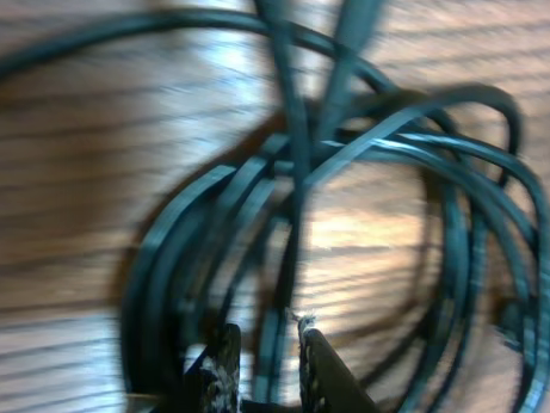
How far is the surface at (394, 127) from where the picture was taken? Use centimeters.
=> 10.2 cm
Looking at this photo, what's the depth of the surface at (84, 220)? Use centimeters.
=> 9.1 cm
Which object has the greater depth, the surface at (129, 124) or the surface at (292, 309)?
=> The surface at (292, 309)
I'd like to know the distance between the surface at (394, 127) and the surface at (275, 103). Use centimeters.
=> 3.2 cm
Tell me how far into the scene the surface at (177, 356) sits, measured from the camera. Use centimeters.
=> 10.2 cm
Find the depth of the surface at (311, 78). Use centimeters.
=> 10.3 cm
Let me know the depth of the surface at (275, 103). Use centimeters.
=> 10.1 cm
